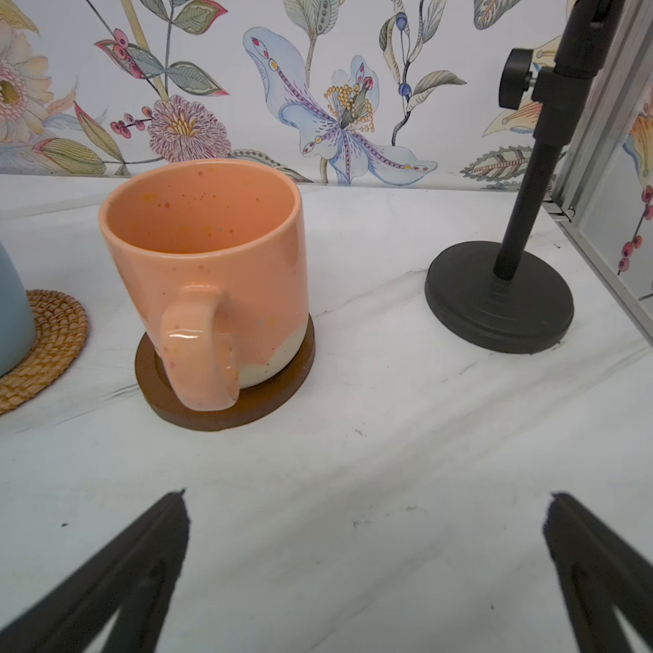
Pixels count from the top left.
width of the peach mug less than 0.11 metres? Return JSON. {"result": true}
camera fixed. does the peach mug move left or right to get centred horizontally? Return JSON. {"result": "right"}
